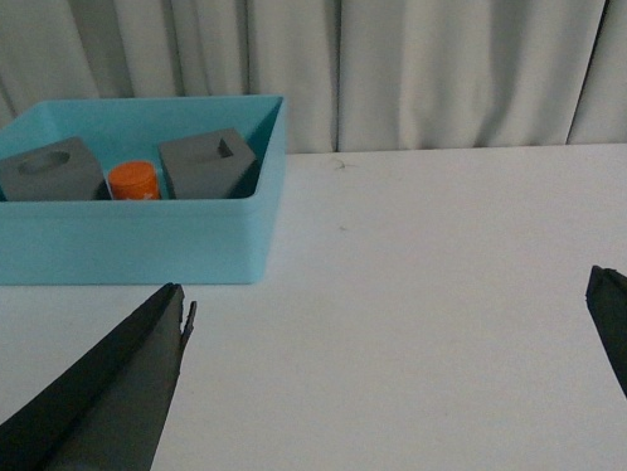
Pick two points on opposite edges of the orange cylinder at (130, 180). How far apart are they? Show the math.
True size: about 4.6 cm
Edges: (108, 180), (156, 180)
Apparent size = 156 - 108 = 48 px
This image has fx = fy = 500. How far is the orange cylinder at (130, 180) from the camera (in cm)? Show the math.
Distance from the camera = focal length * true size / apparent size = 500 * 4.6 / 48 = 47.9 cm
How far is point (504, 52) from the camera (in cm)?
64.2
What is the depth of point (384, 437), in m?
0.349
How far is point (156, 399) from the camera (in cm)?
8.6
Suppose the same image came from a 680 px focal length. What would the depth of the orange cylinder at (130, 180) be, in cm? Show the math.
Distance from the camera = focal length * true size / apparent size = 680 * 4.6 / 48 = 65.2 cm
